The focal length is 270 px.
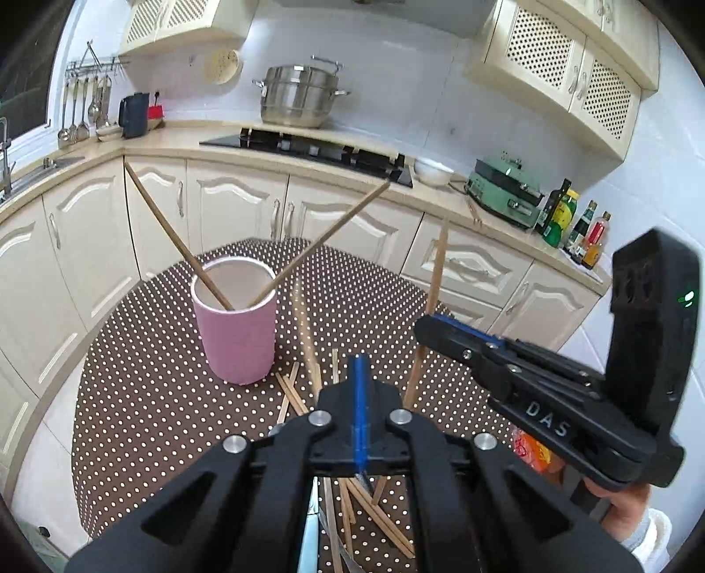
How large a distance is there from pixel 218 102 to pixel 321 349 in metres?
1.49

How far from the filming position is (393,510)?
0.648 feet

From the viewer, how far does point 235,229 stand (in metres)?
0.86

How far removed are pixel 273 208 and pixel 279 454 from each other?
32.75 inches

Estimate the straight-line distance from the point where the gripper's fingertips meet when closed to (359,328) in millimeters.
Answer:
253

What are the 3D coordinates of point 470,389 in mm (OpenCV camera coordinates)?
(162, 131, 337)

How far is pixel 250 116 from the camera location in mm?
1105

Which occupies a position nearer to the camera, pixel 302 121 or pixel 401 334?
pixel 401 334

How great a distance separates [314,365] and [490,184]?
2.770 ft

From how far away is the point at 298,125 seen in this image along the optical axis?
2.733 feet

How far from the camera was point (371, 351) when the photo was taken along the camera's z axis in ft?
1.16

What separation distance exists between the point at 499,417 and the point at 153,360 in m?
0.45

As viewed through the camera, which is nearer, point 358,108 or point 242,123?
point 242,123

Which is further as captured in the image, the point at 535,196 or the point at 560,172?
the point at 560,172

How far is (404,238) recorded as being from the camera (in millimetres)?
790

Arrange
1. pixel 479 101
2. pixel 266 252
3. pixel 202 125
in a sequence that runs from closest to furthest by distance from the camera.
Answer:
1. pixel 266 252
2. pixel 479 101
3. pixel 202 125

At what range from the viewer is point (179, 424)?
20.8 centimetres

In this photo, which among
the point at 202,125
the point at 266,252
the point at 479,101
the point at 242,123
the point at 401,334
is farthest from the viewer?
the point at 202,125

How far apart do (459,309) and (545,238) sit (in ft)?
1.53

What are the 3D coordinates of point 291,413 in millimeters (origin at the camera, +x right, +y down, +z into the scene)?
(-65, 122, 258)

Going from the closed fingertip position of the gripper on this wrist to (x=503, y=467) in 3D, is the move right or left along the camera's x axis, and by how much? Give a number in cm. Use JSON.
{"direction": "right", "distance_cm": 4.1}

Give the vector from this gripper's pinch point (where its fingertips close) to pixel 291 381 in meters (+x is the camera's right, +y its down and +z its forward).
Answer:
(-0.069, 0.060, 0.154)

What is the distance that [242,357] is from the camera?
0.24 m

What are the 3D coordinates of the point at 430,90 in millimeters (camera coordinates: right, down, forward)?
(342, -922, 930)

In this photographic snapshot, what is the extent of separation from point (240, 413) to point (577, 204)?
1.26 metres

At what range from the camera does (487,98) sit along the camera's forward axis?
0.89 metres

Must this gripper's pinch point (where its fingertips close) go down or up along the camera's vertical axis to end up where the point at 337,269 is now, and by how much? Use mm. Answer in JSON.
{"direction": "up", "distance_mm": 80}
